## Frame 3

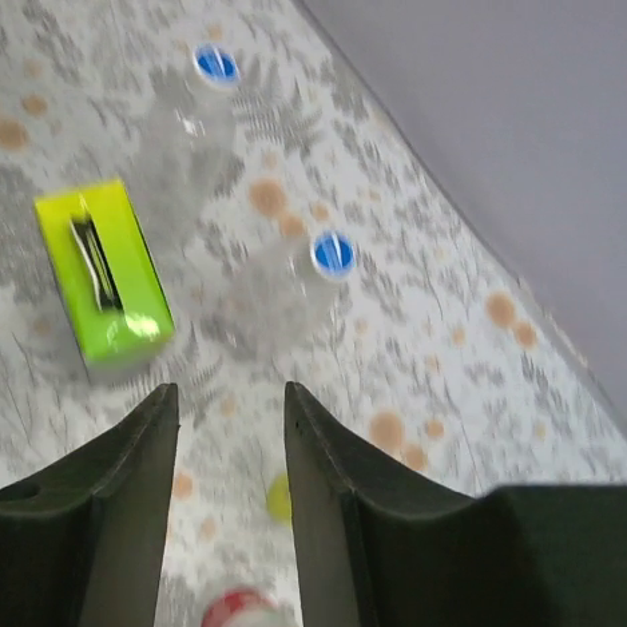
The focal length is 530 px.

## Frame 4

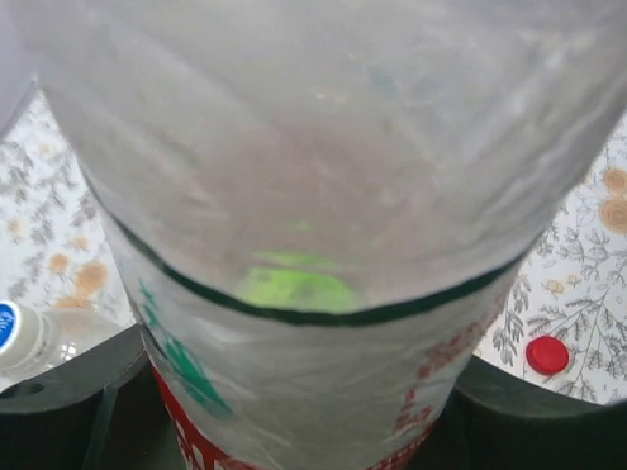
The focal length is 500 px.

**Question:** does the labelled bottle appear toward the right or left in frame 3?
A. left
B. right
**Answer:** A.

